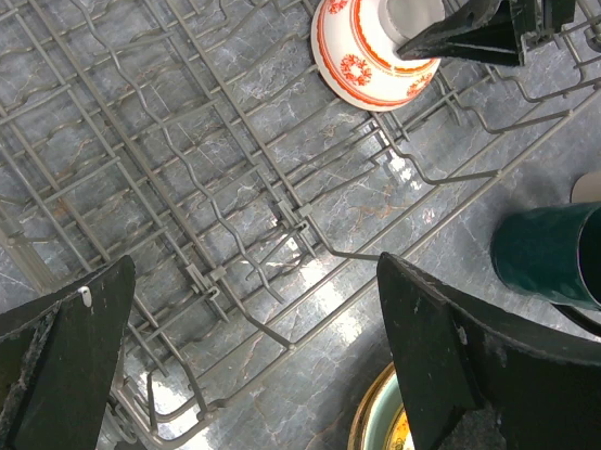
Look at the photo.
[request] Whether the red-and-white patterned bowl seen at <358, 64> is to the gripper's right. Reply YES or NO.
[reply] YES
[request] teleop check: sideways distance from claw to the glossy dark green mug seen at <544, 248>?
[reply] Just about 231 millimetres right.
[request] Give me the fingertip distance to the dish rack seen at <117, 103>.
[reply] About 213 millimetres from the dish rack seen at <117, 103>.
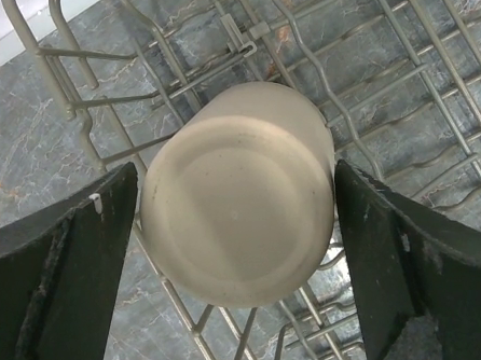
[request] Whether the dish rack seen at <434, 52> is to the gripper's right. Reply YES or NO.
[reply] YES
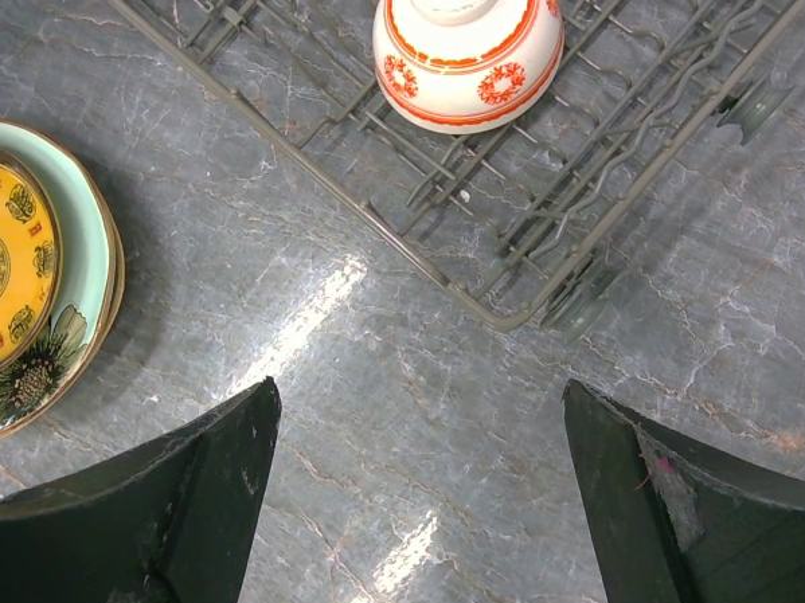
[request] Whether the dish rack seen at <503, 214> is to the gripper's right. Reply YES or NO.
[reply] YES
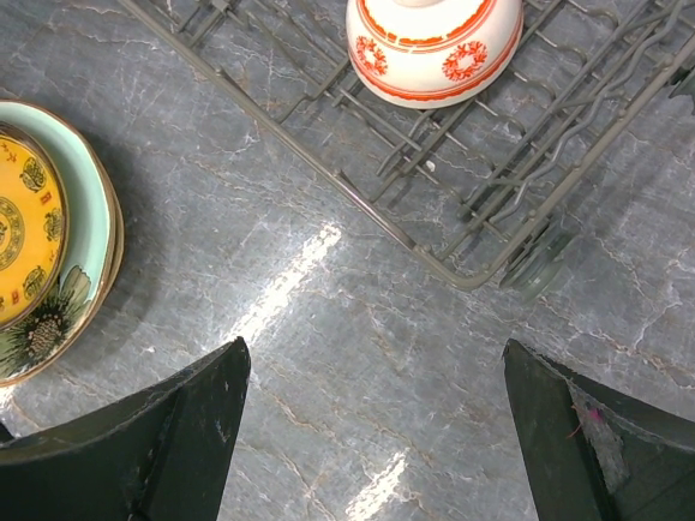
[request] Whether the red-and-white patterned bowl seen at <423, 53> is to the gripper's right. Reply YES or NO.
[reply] YES
